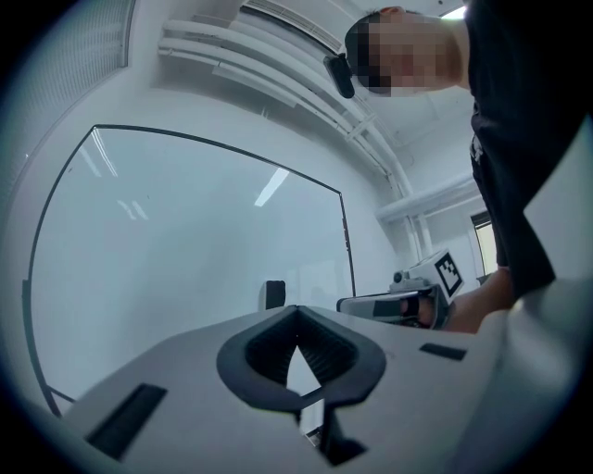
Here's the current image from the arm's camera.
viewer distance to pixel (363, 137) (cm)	143.3
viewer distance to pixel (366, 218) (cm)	152.4
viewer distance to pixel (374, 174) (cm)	216.6
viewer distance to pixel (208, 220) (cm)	35.0
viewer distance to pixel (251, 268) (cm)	38.5
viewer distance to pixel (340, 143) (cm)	182.3
